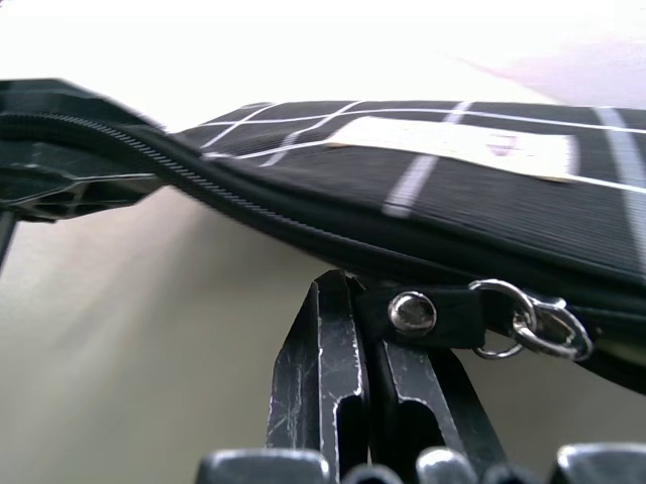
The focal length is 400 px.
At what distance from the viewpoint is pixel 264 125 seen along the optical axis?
0.13m

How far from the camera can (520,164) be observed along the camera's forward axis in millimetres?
88

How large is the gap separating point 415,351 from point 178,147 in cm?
6.7

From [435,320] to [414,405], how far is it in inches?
0.56

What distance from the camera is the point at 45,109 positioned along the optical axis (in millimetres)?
97

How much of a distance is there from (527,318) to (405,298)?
0.02 meters

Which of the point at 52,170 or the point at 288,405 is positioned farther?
the point at 52,170

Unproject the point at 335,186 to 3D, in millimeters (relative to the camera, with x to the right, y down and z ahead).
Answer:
(4, -11, 80)

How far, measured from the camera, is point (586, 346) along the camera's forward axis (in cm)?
6.4

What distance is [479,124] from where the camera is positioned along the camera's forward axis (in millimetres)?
108

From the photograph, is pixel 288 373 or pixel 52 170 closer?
pixel 288 373

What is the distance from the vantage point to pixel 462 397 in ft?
0.20

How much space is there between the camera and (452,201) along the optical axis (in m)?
0.08

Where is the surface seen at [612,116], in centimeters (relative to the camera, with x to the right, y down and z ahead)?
(8.2, -3.5, 11.0)

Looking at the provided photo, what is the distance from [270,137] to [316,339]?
0.07 m

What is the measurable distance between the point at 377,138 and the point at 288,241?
0.04 metres

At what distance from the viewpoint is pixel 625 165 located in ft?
0.28

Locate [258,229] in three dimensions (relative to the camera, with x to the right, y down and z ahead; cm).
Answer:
(-1.3, -0.3, 8.7)

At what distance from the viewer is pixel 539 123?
10.8 cm

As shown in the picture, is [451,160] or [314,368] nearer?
[314,368]
